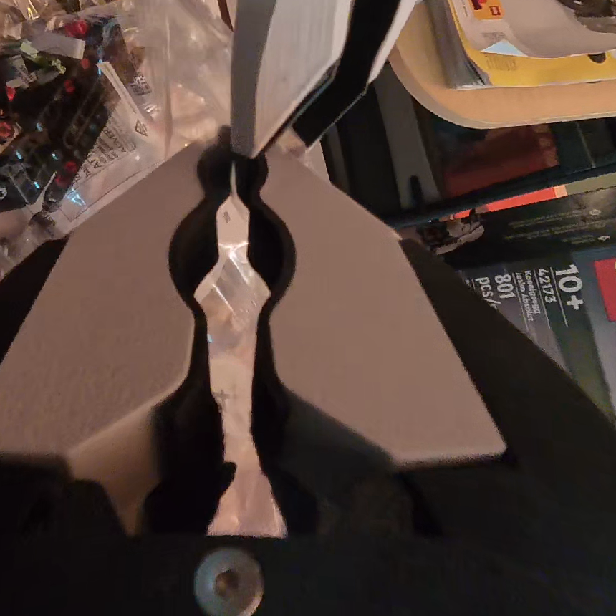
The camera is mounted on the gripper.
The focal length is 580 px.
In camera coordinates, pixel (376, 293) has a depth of 0.088 meters.
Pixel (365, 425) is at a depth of 0.073 meters.
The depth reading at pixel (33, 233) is 0.210 meters.
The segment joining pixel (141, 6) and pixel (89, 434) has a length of 0.298 meters.
